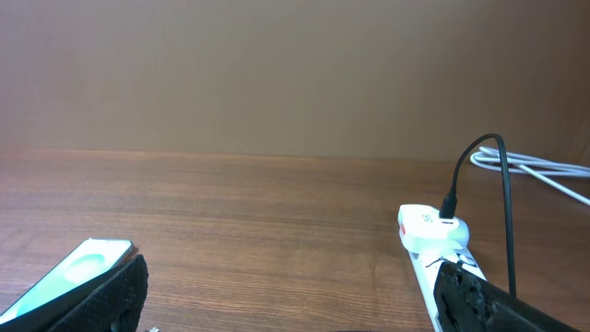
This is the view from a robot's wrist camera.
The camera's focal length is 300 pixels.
**Question:** Forward gap along the approach axis between gripper tips and the phone, in cm? Format: JSON
**Answer:** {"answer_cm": 21.0}

**Question:** L/R offset to the phone from the tips, in cm? Format: JSON Use signs: + is right.
**Answer:** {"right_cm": -23.6}

